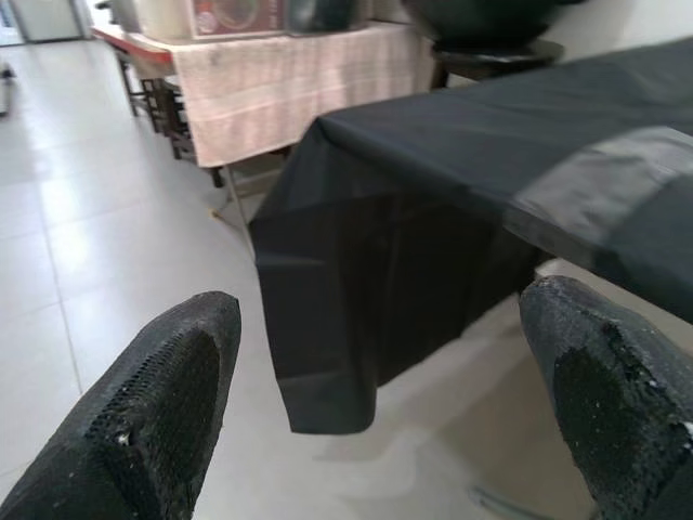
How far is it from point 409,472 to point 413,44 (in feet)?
3.14

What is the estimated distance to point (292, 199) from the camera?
1.506ft

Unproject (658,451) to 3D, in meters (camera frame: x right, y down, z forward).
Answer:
(0.043, 0.027, 0.061)

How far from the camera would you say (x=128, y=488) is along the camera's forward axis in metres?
0.06

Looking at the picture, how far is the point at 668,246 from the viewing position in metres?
0.23

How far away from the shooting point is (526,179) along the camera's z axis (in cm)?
29.6

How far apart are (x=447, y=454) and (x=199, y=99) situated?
33.84 inches

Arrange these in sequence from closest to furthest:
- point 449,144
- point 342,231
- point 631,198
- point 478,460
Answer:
point 631,198 → point 449,144 → point 342,231 → point 478,460

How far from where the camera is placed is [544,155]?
0.33 metres

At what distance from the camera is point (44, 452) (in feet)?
0.20

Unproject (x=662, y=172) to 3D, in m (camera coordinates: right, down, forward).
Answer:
(0.214, -0.056, 0.297)

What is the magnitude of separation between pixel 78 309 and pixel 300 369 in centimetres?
91.6

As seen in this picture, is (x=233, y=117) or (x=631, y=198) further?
(x=233, y=117)

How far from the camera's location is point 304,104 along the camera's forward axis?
3.250 feet

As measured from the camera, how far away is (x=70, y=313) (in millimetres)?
1225

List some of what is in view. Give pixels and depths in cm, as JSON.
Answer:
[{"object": "hanging black cloth", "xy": [357, 283], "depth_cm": 53.9}]

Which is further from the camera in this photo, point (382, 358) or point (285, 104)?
point (285, 104)

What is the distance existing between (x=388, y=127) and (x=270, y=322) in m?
0.30
